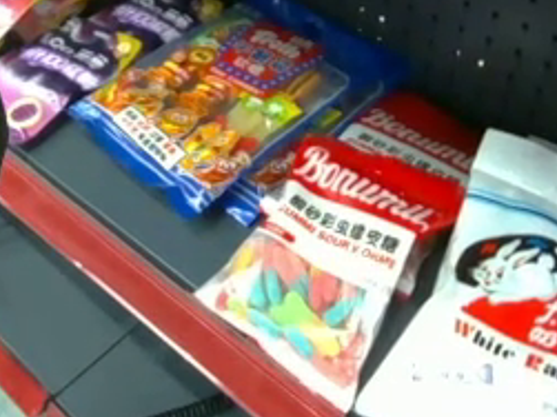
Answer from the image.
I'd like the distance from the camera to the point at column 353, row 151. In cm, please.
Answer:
Depth: 54.8 centimeters.
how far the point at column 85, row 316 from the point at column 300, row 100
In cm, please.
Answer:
It's about 49.9 centimeters.
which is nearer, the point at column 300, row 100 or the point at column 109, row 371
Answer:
The point at column 300, row 100 is the nearer one.
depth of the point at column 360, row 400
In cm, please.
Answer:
It's roughly 46.0 centimeters from the lens.
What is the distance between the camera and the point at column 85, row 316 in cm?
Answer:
It's roughly 95.0 centimeters from the lens.
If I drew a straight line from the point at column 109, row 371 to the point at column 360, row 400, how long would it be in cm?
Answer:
approx 52.1 centimeters
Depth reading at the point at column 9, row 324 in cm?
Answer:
Around 94.9 centimeters.
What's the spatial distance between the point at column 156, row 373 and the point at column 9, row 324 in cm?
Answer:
My estimate is 21.2 centimeters.
